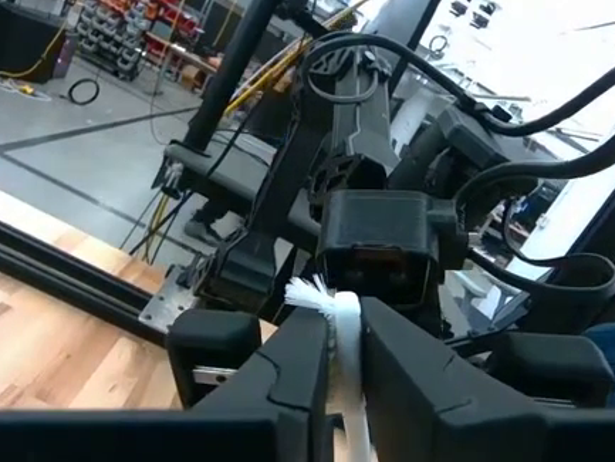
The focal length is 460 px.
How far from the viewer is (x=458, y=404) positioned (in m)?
0.060

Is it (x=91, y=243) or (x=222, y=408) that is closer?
(x=222, y=408)

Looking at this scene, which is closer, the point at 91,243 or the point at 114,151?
the point at 91,243

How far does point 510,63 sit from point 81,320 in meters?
4.642

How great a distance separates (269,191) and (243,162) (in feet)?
1.632

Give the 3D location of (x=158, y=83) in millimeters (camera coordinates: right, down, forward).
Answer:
(-1650, -1632, 5054)

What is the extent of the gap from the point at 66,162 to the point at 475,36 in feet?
12.126

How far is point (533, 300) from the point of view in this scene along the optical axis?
0.562 metres

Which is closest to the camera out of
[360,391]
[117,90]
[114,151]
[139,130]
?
[360,391]

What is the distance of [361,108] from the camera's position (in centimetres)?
40.4

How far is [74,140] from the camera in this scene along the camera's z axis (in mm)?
3330

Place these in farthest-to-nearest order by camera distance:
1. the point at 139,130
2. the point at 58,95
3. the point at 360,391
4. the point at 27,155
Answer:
the point at 139,130 → the point at 58,95 → the point at 27,155 → the point at 360,391

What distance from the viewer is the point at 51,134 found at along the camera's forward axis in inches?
125.92

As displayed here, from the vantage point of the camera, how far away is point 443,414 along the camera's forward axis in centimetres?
5.8

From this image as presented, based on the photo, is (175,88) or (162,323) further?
(175,88)

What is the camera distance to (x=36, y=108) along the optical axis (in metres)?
3.462

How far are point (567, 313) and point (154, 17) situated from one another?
5401mm

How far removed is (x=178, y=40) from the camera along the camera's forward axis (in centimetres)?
504.8

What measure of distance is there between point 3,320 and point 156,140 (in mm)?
4113

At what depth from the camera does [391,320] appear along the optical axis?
0.297ft

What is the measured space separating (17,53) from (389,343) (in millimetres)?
4391

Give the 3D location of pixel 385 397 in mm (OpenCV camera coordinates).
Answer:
(14, 29, 80)

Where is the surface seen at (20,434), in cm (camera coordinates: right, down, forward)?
(-2.2, 1.6, 3.5)
